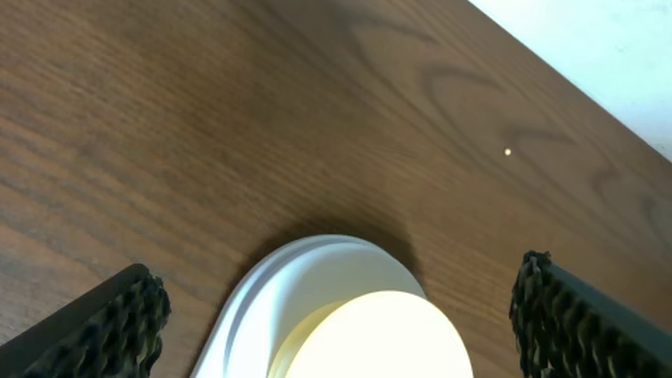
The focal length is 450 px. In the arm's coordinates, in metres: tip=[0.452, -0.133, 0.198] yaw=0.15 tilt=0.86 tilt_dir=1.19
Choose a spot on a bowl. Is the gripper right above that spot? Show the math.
Bowl: at (370, 345)
Where the gripper would land: (161, 260)
Gap right in the image ≈ 0.090 m
Gap up in the image ≈ -0.040 m
Image right, in the arm's axes = (cos(yaw), sin(yaw)) = (cos(0.15), sin(0.15)) = (0.989, 0.149)
Image up, in the arm's axes = (-sin(yaw), cos(yaw)) = (-0.149, 0.989)
Move = gap right × image right + gap up × image up = 0.090 × (0.989, 0.149) + (-0.040) × (-0.149, 0.989) = (0.095, -0.026) m
Goal = tip + move = (0.452, -0.133) + (0.095, -0.026) = (0.547, -0.159) m
Distance to move = √(0.095² + (-0.026)²) = 0.098 m
Lined up (within 0.02 m)? 0.098 ≥ 0.02, so no
